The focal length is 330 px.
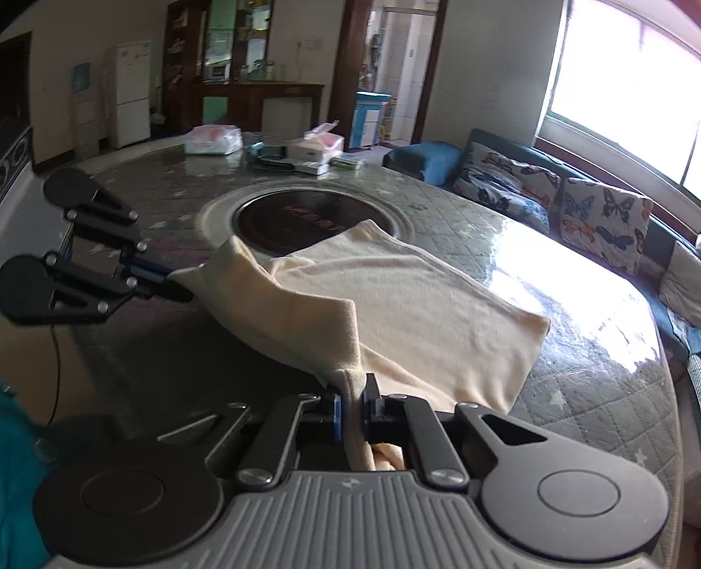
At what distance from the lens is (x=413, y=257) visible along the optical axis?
383mm

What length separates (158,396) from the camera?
209 millimetres

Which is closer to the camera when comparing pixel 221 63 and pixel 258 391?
pixel 258 391

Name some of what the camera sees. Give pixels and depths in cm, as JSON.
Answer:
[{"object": "dark circular inset", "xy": [306, 215], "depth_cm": 47.5}]

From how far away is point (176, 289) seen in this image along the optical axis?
21.6cm

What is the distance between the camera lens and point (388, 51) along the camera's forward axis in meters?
3.34

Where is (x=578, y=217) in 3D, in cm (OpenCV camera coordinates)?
(131.6, -49.5, 149.9)

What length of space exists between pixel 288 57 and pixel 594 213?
8.759ft

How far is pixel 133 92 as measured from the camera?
260.7 cm

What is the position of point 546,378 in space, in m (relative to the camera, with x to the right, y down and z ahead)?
(0.197, 0.075, 0.278)

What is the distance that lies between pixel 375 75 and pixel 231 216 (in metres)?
4.03

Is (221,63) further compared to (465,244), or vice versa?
(221,63)

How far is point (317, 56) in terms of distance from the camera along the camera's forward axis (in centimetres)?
211.8

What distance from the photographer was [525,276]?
16.77 inches

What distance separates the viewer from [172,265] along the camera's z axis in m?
0.33

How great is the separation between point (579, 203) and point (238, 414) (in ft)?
6.71

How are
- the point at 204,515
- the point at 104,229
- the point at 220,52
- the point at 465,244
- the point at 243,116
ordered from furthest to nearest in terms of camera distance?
the point at 220,52 → the point at 243,116 → the point at 465,244 → the point at 104,229 → the point at 204,515

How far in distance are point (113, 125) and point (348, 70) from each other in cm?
293.7
